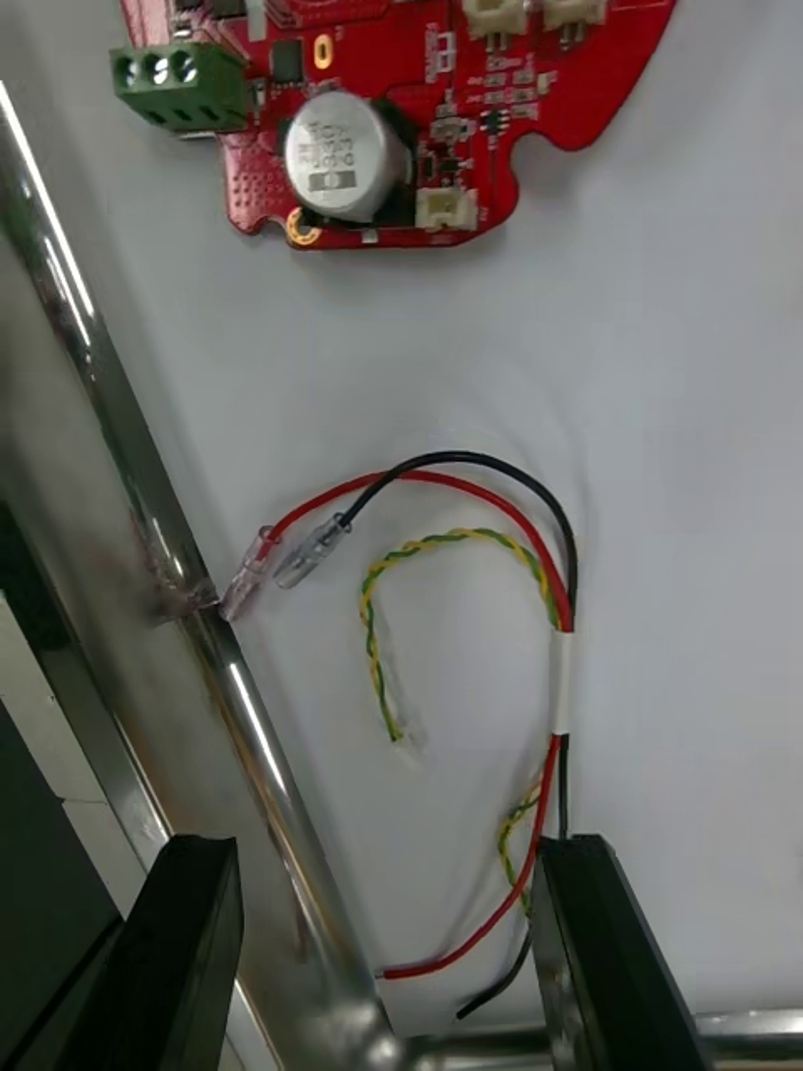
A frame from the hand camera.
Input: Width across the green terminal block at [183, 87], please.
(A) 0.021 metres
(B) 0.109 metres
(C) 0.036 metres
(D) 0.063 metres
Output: A
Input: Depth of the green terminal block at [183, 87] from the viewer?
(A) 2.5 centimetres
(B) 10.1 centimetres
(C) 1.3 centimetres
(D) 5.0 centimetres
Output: B
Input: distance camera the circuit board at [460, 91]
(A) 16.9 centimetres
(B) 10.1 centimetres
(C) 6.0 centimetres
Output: B
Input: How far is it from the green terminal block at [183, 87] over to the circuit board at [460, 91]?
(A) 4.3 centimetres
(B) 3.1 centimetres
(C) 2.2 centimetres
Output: A
